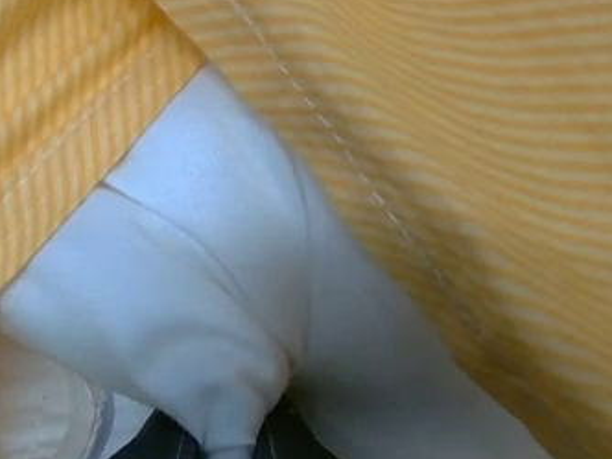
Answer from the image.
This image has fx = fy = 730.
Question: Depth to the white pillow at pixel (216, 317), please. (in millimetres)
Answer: 108

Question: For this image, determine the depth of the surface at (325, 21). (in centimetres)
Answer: 10.4

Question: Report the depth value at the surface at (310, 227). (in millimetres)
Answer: 110

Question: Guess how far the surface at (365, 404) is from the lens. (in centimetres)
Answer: 11.7

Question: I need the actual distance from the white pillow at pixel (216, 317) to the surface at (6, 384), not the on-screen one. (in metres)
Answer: 0.046

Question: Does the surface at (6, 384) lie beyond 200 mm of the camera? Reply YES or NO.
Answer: NO.

